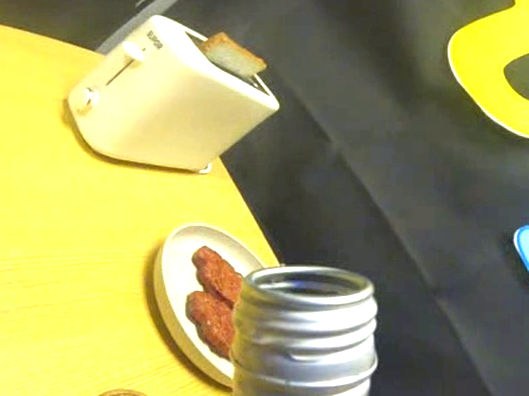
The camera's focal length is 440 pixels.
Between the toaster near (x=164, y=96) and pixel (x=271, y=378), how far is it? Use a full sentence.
The 3D distance between pixel (x=271, y=378) and the toaster near (x=164, y=96) comes to 39.7 cm.
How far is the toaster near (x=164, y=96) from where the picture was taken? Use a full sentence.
The toaster near (x=164, y=96) appears at a camera distance of 42.3 cm.
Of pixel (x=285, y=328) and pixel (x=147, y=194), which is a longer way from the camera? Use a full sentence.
Of pixel (x=285, y=328) and pixel (x=147, y=194), the one with the larger depth is pixel (x=147, y=194).
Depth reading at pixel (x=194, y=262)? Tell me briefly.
Pixel (x=194, y=262) lies at roughly 43.3 cm from the camera.
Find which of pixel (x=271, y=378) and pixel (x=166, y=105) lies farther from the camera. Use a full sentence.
Of the two, pixel (x=271, y=378) and pixel (x=166, y=105), the farther is pixel (x=166, y=105).
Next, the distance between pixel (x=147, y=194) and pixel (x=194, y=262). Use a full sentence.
The segment joining pixel (x=147, y=194) and pixel (x=194, y=262) has a length of 11.1 cm.
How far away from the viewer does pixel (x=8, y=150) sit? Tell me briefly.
Pixel (x=8, y=150) is at a depth of 36.9 cm.
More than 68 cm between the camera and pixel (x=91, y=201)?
No.
